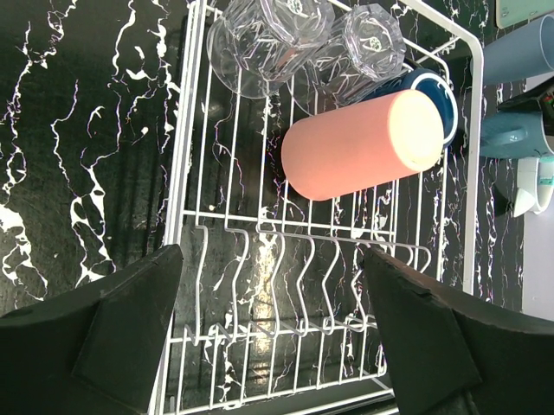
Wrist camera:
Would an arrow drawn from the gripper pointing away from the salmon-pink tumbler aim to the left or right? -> Left
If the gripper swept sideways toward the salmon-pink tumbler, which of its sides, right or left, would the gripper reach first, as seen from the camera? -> Left
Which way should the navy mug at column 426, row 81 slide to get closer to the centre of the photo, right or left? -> Left
